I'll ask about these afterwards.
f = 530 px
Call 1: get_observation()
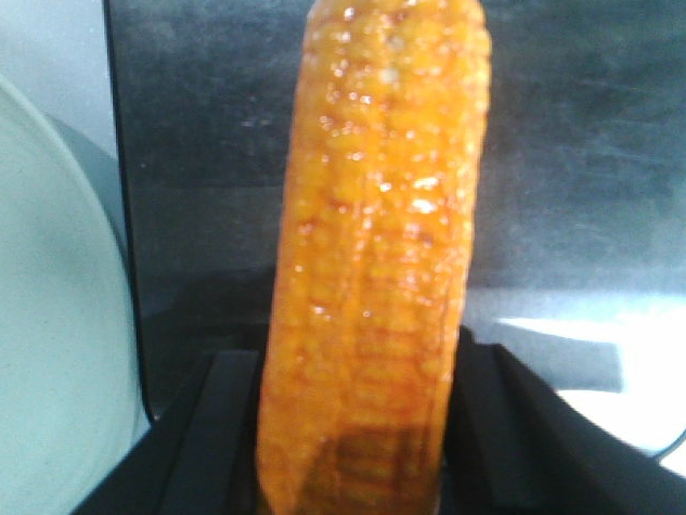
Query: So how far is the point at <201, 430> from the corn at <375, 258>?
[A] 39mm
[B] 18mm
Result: A
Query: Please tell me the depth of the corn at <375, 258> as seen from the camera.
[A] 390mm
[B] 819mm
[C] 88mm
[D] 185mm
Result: C
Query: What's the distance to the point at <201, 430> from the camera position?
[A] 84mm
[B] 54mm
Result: A
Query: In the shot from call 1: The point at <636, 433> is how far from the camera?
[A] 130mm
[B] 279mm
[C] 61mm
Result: A
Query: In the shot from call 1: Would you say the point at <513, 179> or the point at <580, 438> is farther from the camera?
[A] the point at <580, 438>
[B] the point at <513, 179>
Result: B
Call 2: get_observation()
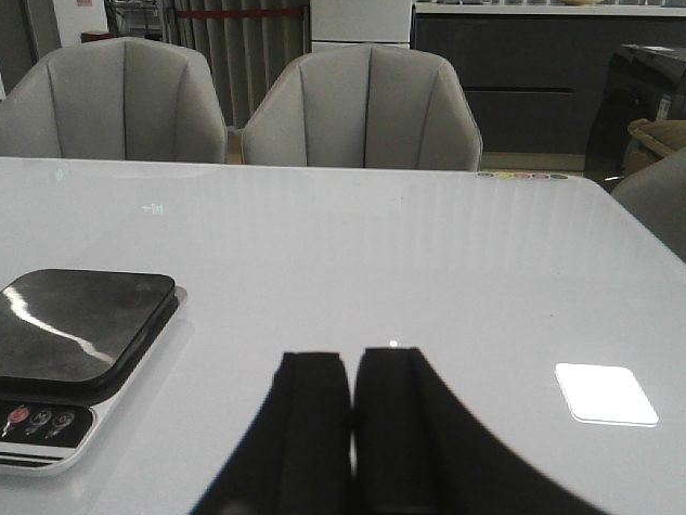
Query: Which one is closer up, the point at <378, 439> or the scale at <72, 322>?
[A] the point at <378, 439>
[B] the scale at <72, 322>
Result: A
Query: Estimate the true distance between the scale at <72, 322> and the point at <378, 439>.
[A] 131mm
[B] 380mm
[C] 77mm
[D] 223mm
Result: B
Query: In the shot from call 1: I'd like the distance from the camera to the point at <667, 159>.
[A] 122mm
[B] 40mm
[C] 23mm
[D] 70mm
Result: A
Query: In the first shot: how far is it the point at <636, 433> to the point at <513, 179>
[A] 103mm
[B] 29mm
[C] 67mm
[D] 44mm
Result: C
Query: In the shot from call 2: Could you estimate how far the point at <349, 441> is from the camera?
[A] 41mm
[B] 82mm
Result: B
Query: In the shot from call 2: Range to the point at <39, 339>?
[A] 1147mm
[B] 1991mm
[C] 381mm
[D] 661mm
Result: C
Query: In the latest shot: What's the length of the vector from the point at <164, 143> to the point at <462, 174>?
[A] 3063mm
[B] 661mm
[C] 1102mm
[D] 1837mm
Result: B
